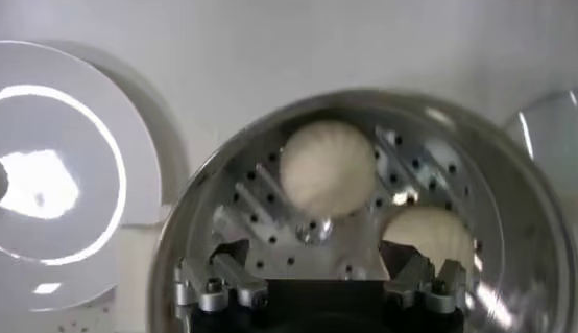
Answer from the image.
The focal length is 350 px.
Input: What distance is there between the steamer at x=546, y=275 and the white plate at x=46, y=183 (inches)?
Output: 20.8 inches
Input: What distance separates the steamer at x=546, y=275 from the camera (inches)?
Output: 10.1 inches
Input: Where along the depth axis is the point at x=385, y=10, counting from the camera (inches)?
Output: 16.6 inches
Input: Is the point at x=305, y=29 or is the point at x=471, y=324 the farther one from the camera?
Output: The point at x=305, y=29
